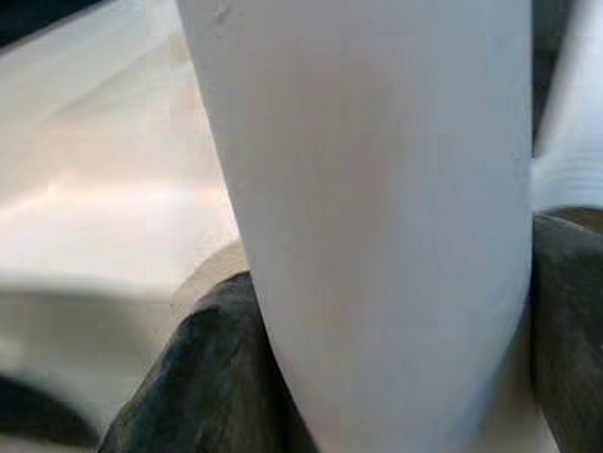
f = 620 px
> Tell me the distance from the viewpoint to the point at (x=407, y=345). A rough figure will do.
Close to 7 centimetres.
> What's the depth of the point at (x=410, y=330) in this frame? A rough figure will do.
Estimated at 7 centimetres.
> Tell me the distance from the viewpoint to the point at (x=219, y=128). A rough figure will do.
6 centimetres from the camera.
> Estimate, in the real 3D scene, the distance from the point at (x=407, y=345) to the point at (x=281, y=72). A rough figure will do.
I'd say 3 centimetres.
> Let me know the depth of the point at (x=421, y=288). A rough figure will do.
Roughly 6 centimetres from the viewpoint.
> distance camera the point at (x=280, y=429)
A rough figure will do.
Roughly 8 centimetres from the viewpoint.
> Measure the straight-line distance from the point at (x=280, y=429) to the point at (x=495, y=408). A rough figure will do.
approx 3 centimetres
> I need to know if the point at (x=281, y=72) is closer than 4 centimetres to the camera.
no
